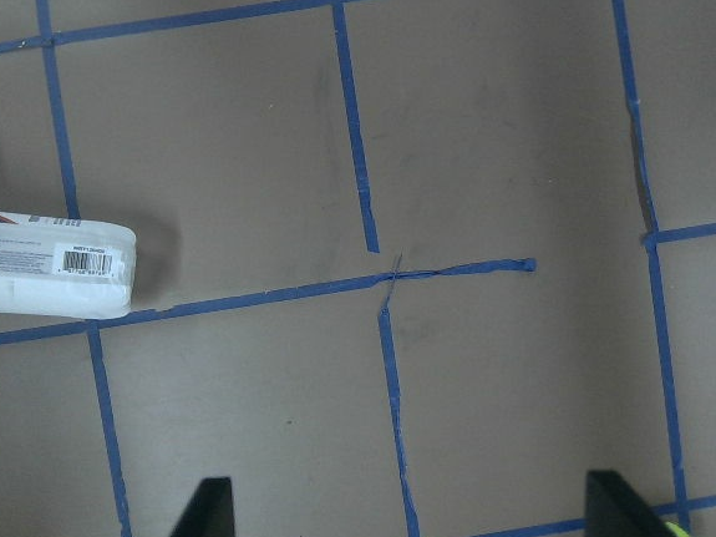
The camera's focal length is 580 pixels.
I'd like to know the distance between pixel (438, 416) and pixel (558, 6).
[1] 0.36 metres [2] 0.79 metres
[1]
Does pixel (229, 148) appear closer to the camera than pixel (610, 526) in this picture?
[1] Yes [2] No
[2]
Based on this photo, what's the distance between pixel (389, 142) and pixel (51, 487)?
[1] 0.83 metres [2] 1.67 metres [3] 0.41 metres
[3]
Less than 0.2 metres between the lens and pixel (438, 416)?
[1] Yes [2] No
[2]
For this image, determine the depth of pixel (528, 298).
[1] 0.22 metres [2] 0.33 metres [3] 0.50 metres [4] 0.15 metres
[3]
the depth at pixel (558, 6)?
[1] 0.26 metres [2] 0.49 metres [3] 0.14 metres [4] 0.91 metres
[2]
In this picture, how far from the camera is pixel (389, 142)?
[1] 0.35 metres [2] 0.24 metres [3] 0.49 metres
[3]
